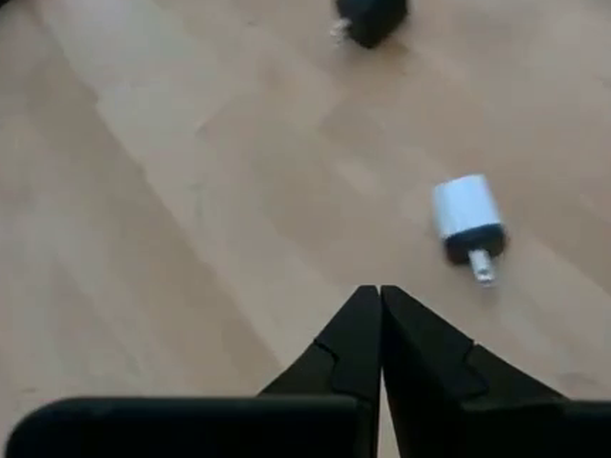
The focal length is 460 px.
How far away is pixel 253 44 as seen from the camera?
0.341 meters

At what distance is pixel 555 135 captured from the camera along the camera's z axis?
243 millimetres

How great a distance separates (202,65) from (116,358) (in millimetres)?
213

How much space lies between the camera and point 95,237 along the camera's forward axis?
311mm

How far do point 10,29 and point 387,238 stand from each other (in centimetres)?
42.5

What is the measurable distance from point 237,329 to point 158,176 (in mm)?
126

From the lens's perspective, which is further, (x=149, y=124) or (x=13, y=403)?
(x=149, y=124)

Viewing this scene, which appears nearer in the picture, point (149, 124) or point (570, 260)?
point (570, 260)

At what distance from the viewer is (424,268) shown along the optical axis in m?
0.236

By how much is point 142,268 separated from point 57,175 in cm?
11.8

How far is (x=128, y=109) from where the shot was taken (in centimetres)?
35.2

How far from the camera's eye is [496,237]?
20.6 cm

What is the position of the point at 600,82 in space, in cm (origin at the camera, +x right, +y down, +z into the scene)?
(16.5, -8.2, 24.7)

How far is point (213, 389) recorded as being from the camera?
0.801 feet

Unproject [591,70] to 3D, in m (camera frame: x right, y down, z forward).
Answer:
(0.164, -0.091, 0.252)

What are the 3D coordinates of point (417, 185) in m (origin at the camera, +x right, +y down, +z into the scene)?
(0.063, -0.025, 0.256)

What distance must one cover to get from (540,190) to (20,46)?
1.489 ft

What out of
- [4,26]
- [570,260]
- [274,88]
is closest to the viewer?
[570,260]

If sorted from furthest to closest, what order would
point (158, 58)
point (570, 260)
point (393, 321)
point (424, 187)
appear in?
point (158, 58), point (424, 187), point (570, 260), point (393, 321)

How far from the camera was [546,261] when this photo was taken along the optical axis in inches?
8.61

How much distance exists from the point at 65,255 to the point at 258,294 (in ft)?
0.470

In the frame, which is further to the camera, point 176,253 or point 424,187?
point 176,253

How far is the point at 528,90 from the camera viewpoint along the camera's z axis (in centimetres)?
25.9
